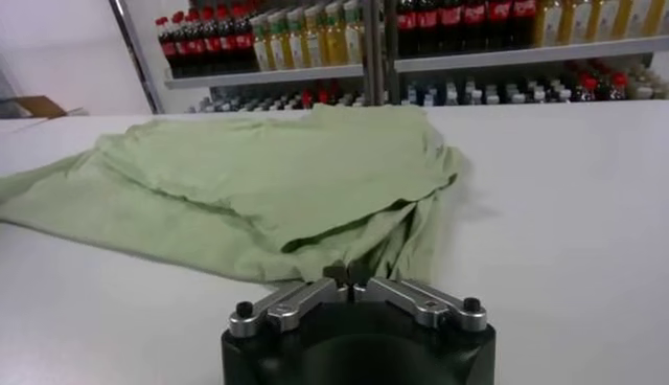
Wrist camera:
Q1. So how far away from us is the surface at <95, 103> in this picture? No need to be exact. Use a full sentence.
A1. Looking through the camera, the surface at <95, 103> is about 97 inches away.

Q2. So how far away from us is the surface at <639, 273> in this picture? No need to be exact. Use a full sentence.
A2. Looking through the camera, the surface at <639, 273> is about 9 inches away.

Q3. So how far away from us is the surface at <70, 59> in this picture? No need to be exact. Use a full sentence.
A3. Looking through the camera, the surface at <70, 59> is about 92 inches away.

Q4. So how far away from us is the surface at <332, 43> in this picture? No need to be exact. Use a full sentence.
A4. Looking through the camera, the surface at <332, 43> is about 49 inches away.

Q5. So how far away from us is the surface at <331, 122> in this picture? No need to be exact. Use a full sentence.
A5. Looking through the camera, the surface at <331, 122> is about 21 inches away.

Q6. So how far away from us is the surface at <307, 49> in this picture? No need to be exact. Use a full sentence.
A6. Looking through the camera, the surface at <307, 49> is about 50 inches away.

